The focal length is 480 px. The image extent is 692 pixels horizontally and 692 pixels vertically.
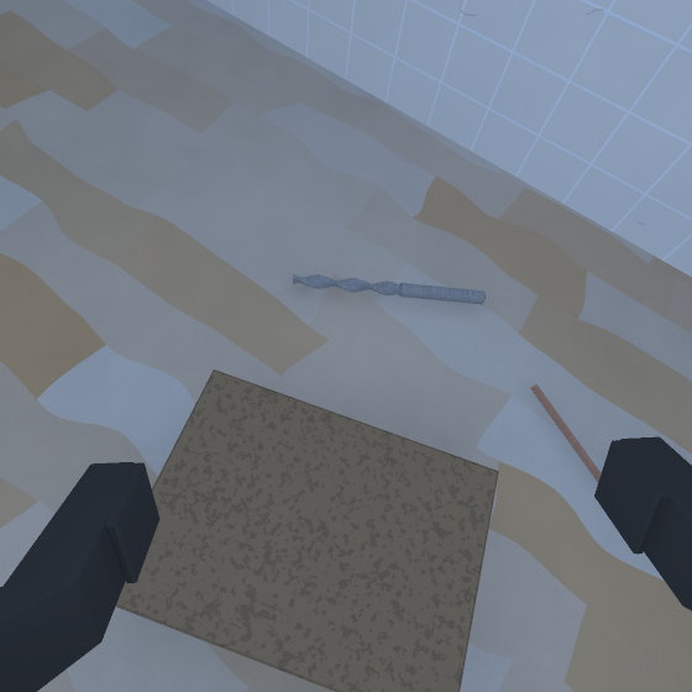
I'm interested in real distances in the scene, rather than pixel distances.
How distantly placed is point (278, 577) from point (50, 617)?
72 mm

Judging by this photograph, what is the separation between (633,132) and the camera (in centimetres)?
27.2

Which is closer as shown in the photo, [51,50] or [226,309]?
[226,309]

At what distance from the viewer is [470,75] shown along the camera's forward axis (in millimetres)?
304

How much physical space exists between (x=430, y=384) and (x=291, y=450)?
69 mm

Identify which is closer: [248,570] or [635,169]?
[248,570]

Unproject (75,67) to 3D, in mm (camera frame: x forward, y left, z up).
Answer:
(248, 140, 145)

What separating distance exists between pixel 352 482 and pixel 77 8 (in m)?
0.31

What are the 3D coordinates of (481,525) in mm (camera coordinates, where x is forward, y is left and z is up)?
(142, -40, -53)

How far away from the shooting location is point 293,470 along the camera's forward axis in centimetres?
14.3

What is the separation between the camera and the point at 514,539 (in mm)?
166

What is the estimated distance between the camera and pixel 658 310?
219 millimetres

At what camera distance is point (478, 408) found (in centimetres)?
18.7

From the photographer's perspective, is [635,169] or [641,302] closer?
[641,302]

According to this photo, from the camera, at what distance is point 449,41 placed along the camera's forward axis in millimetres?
297

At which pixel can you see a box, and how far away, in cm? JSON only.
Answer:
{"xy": [316, 544], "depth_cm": 13.5}

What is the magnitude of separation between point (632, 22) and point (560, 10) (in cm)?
3.6

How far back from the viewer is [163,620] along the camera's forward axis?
122 millimetres
